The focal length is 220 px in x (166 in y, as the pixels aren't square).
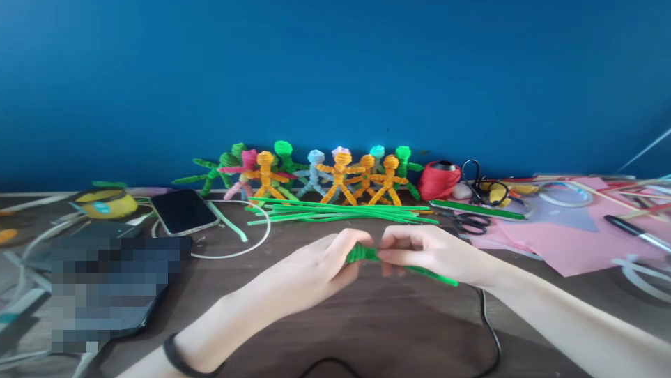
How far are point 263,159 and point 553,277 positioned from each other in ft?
1.586

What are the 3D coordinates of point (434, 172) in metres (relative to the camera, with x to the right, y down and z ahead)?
(0.174, -0.037, 0.390)

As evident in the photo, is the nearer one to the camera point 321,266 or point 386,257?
point 321,266

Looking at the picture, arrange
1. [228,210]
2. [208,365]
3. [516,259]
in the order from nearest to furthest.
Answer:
[208,365], [516,259], [228,210]

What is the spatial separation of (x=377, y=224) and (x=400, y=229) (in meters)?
0.156

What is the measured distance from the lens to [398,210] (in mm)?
392

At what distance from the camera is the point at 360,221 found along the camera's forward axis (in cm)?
37.6

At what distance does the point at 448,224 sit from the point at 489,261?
0.672 ft

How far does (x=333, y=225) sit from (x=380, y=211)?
0.088 meters

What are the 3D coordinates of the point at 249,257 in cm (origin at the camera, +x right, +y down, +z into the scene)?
(-12.4, 13.2, 31.4)

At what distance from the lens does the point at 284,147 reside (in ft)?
1.285

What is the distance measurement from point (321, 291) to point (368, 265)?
0.057m

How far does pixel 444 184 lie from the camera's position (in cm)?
39.6

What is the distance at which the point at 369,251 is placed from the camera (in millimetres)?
210

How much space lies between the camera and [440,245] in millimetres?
191

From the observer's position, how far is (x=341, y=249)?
0.599 ft

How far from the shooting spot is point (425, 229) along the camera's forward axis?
205 mm

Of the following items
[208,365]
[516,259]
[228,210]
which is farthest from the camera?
[228,210]

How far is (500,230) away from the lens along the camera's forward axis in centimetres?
34.5

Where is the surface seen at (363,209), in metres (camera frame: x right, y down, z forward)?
(0.050, 0.048, 0.389)

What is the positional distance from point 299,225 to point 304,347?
22.0 centimetres
